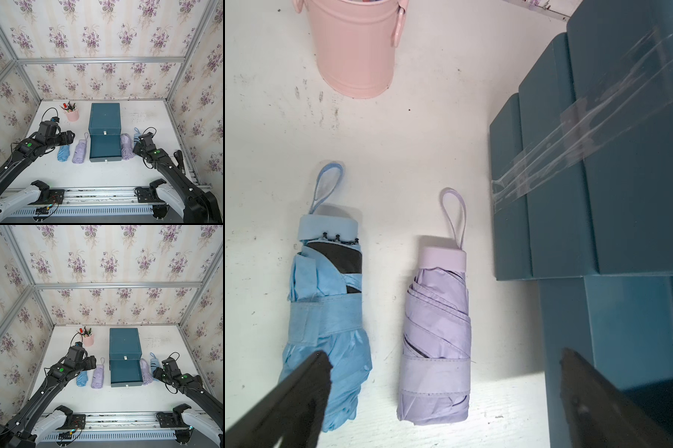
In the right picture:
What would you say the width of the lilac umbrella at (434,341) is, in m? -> 0.068
